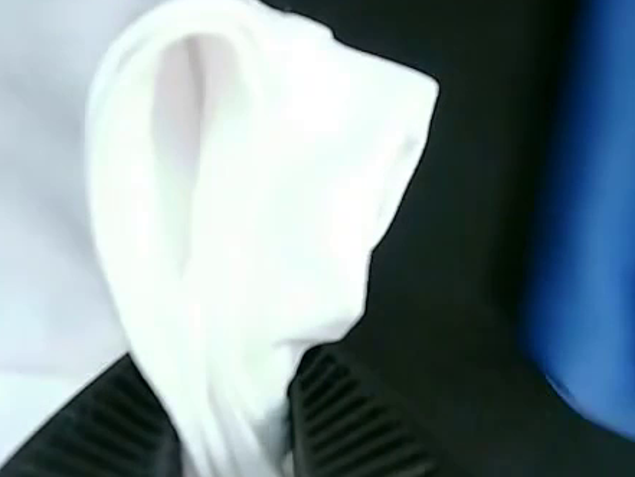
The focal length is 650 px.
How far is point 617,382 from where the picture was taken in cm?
19.9

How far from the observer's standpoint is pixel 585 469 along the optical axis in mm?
238

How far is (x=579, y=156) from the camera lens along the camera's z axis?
189 millimetres

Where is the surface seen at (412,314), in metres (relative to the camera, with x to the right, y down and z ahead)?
(0.031, 0.025, 0.219)

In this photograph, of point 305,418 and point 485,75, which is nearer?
point 305,418

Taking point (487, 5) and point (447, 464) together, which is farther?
point (487, 5)

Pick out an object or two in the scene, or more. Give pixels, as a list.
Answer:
- white shirt (226, 177)

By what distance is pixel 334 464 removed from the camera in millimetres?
92

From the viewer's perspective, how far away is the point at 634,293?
19.1 cm

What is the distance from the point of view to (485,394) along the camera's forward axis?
8.99 inches

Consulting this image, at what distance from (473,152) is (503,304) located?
0.052m

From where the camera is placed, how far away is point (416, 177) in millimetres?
205

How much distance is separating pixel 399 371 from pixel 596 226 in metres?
0.077

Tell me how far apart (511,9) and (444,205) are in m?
0.060

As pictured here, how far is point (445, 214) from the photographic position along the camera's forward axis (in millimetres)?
209

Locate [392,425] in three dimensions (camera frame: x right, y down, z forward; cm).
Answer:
(1.1, 2.8, 9.9)

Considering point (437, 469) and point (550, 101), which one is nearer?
point (437, 469)
